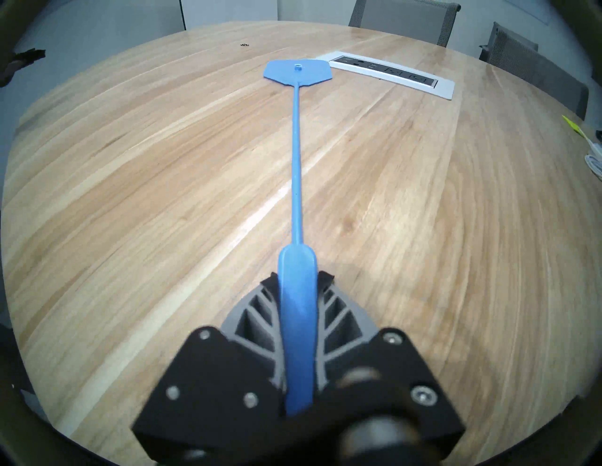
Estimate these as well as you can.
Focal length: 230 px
### Between the spot at pixel (282, 201) and the blue fly swatter near (298, 73), how far is it?
26.5 cm

### Is the bug near (244, 44) farther from the camera than the blue fly swatter near (298, 73), or is it the other way around?
the bug

### Which is farther out, the spot at pixel (260, 36) or the spot at pixel (445, 75)?
the spot at pixel (260, 36)

### Tell me the distance from the viewpoint to the spot at pixel (390, 256).
13.4 cm

### Distance between the bug near (244, 44) and the spot at pixel (378, 351) please
64.9 cm

